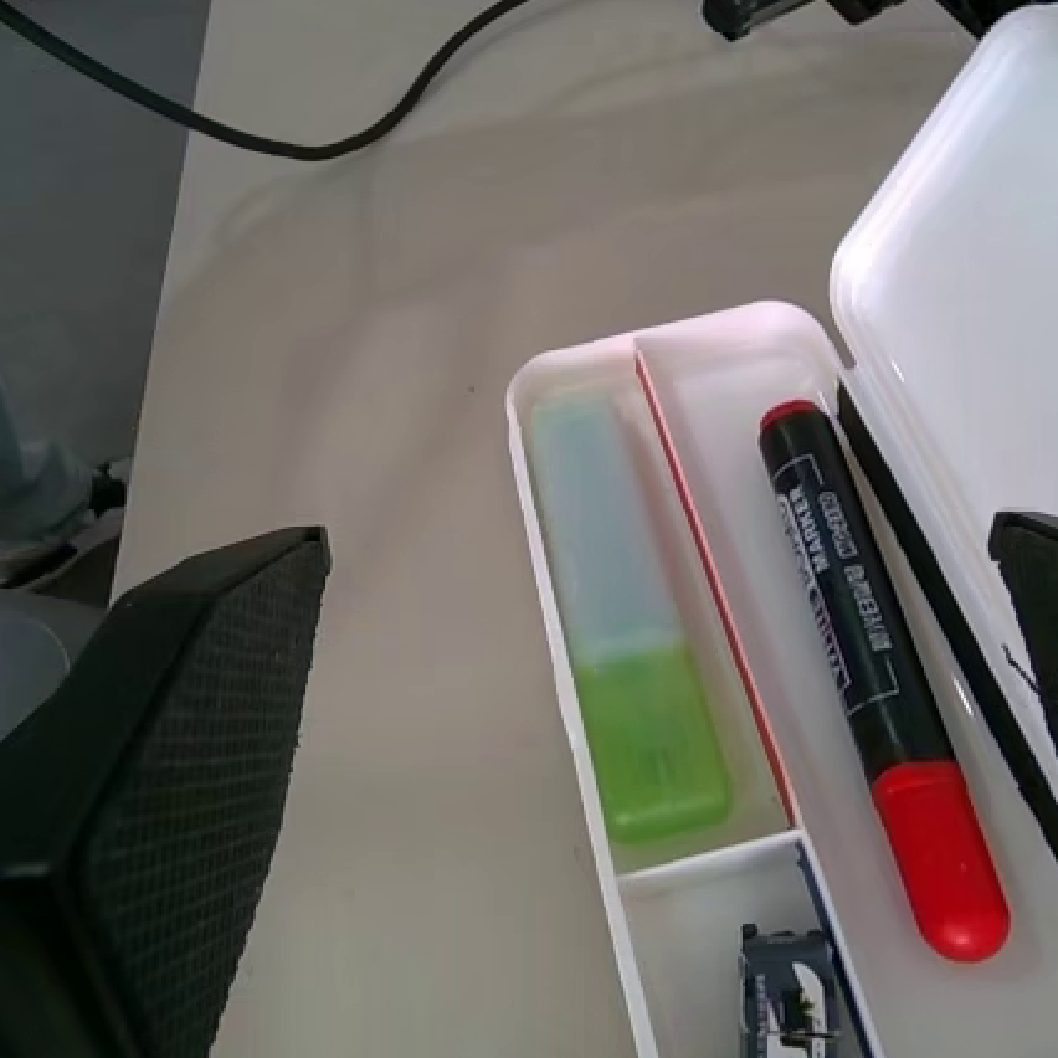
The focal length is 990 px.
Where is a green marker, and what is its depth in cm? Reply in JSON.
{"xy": [661, 778], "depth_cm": 19.3}
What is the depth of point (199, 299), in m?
0.336
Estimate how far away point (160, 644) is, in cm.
6.9
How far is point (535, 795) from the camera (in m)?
0.216
